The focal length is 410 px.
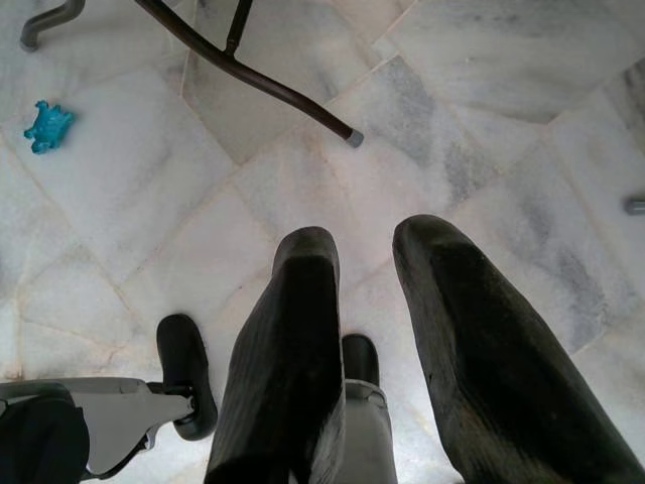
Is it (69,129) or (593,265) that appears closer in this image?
(593,265)

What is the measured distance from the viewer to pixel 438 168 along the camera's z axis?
66.2 cm

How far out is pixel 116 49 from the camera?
71.8 cm

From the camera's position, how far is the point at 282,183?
67.4cm

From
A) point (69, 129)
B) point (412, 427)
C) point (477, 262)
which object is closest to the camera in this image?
point (477, 262)

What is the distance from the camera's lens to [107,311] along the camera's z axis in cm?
66.9

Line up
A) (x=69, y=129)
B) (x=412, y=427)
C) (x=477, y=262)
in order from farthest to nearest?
(x=69, y=129), (x=412, y=427), (x=477, y=262)

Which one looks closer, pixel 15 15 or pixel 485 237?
pixel 485 237

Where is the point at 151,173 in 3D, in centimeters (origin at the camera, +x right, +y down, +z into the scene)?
(-29.5, -11.2, 68.8)

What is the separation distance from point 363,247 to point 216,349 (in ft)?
0.94

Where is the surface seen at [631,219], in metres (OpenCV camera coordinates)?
(0.483, -0.032, 0.636)

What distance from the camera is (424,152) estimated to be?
667 mm

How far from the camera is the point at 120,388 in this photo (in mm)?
400

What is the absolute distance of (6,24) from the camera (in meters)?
0.74

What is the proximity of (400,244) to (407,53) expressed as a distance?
2.248 ft

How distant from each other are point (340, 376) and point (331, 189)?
610 mm

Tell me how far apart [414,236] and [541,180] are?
0.66 m

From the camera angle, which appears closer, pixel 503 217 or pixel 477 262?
pixel 477 262

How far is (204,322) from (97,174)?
31.7 centimetres

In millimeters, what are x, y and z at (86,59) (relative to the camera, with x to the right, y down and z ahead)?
(-428, -322, 719)

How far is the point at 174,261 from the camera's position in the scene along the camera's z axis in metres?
0.67

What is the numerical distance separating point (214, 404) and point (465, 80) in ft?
2.20

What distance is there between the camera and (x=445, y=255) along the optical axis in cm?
7.4
